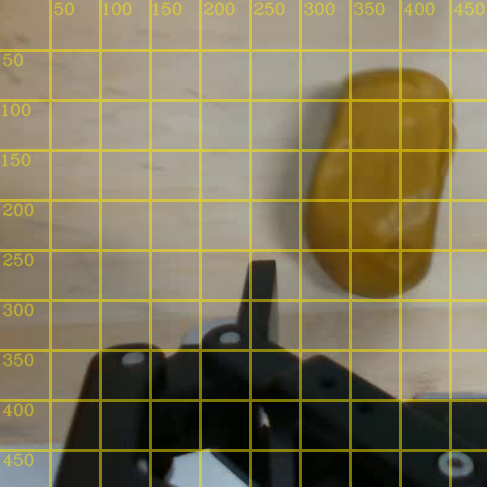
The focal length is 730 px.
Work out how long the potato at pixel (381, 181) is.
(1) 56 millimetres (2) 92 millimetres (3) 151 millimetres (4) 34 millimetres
2
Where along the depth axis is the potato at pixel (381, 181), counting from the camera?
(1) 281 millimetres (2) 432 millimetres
1
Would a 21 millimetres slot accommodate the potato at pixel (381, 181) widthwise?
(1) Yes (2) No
2
